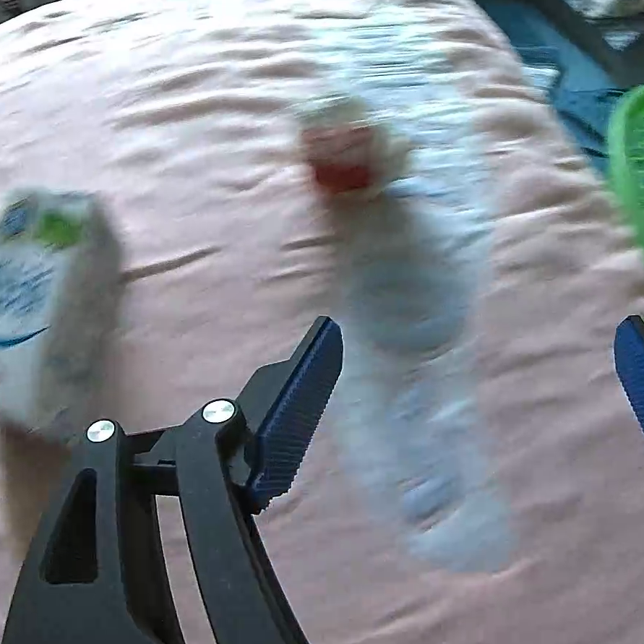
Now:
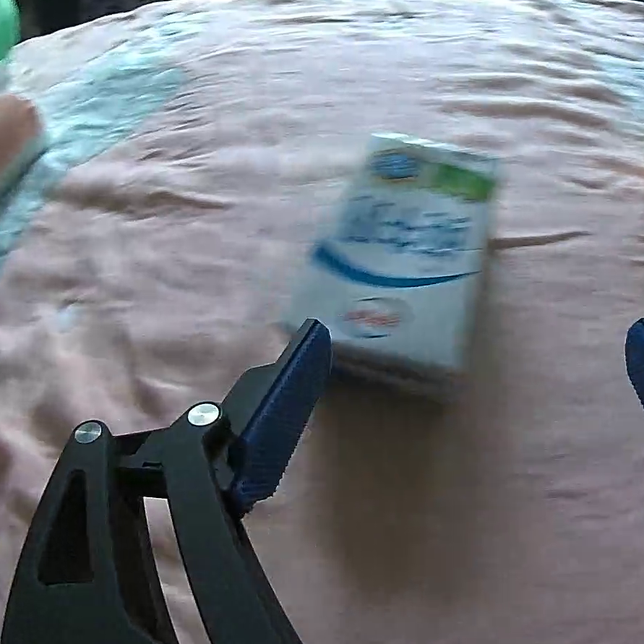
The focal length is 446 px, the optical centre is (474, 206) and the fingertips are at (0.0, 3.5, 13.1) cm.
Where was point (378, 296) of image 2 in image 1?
out of view
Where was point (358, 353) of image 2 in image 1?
out of view
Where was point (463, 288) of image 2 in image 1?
[40, 344]
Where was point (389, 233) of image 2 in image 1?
[1, 293]
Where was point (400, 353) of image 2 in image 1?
[4, 410]
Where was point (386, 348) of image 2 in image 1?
out of view
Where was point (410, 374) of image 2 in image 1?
[20, 427]
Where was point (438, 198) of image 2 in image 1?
[36, 251]
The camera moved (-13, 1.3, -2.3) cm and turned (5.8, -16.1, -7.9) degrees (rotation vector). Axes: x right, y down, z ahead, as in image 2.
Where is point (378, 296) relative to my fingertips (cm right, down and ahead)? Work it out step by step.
Match in image 1: out of view, so can't triangulate
Depth by eye: about 15.0 cm
Right of the camera = (x - centre x) * depth / focal length = (378 - 474) * 15.0 / 446 = -3.2 cm
Down from the camera = (y - centre y) * depth / focal length = (296 - 206) * 15.0 / 446 = 3.0 cm
From the fingertips = (right, down, depth) - fingertips = (-3.2, 3.0, 15.0) - (0.0, 3.5, 13.1) = (-3.2, -0.5, 1.9) cm
If I closed now, would that point be between the fingertips? no
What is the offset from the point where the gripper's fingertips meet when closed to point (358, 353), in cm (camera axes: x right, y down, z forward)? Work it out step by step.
Match in image 1: out of view, so can't triangulate
Depth by eye: about 13.6 cm
Right of the camera: about -3.8 cm
Down from the camera: about 4.8 cm
From the fingertips = (right, down, depth) - fingertips = (-3.8, 4.8, 13.6) - (0.0, 3.5, 13.1) = (-3.8, 1.3, 0.5) cm
If I closed now, would that point be between the fingertips? maybe
